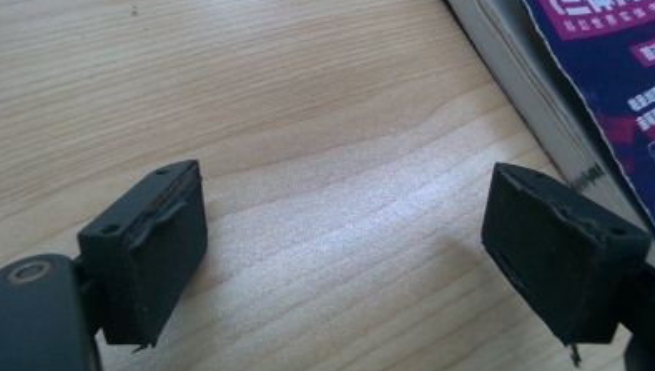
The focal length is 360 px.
Prompt: Quick one: depth of the magazine at (552, 89)?
Response: 12.1 cm.

Prompt: what depth is point (472, 157) at
Response: 12.2 cm.

Prompt: What's the depth to point (83, 168)?
Response: 10.7 cm.

